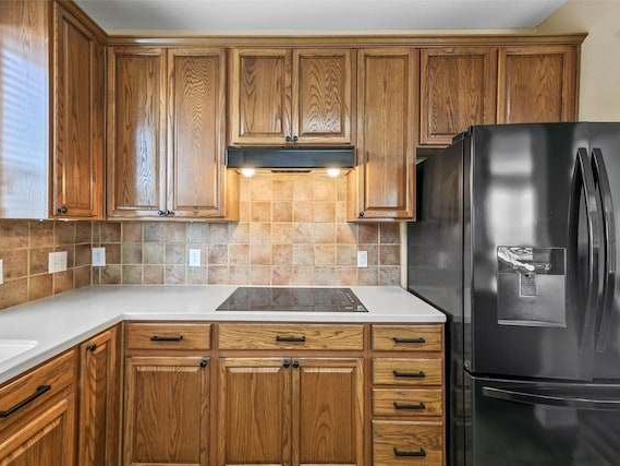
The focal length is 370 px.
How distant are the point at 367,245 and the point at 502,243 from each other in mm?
1044

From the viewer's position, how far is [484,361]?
1.52 metres

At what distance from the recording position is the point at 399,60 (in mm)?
2091

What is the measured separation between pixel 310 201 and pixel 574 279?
4.85 ft

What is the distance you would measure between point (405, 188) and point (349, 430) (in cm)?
128

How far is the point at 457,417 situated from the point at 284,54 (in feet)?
6.63

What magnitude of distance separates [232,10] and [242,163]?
3.12ft

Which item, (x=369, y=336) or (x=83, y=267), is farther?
(x=83, y=267)

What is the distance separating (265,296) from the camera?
7.09 feet

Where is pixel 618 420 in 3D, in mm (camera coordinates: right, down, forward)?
(1173, 714, 1450)

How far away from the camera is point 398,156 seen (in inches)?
82.4

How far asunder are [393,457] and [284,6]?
2.43 meters

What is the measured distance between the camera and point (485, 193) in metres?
1.51

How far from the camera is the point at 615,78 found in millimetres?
1867

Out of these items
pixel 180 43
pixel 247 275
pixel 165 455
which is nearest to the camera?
pixel 165 455

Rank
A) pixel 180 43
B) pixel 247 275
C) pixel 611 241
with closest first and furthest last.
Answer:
1. pixel 611 241
2. pixel 180 43
3. pixel 247 275

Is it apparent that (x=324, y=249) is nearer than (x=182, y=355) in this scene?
No

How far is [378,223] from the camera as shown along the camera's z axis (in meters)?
2.46

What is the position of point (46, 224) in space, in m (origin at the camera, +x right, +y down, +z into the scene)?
(-1.44, -0.05, 1.98)

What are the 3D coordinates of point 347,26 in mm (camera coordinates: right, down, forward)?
(234, -1308, 2359)

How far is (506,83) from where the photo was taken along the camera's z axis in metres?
2.08

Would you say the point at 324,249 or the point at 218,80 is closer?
the point at 218,80

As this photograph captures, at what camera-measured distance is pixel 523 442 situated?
1.48 metres
